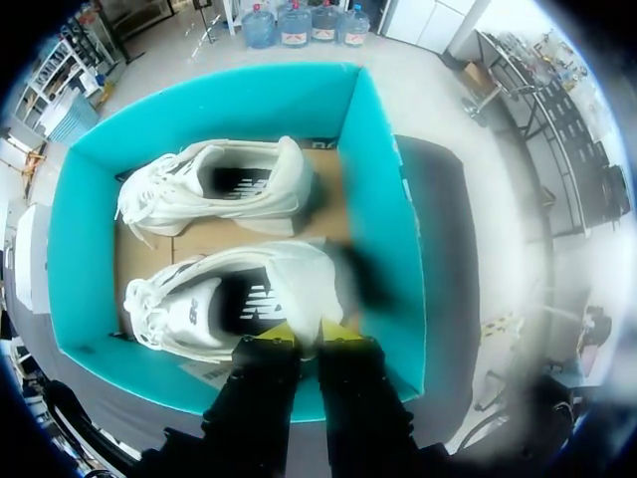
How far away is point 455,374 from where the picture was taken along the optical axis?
25.6 centimetres

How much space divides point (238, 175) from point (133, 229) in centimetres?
16.9

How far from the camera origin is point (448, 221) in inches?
11.36

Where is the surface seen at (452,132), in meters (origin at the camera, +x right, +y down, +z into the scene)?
(1.103, -0.854, 1.211)

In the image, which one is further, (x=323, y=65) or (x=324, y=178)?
(x=324, y=178)

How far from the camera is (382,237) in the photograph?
171 mm

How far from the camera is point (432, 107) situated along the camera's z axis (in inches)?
48.59

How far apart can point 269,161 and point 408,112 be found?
150.7 cm

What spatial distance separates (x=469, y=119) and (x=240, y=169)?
2124 millimetres

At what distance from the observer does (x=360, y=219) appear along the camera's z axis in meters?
0.227

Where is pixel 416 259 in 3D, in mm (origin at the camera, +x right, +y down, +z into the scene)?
(66, 11, 121)

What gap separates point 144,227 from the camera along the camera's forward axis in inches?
8.91

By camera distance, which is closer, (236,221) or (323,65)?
(323,65)

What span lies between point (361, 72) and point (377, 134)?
0.073 meters

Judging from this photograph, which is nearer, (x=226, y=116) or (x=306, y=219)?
(x=226, y=116)

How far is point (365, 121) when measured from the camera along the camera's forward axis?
0.165m

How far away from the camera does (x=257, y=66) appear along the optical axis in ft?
0.445

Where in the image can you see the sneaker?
[230,293]
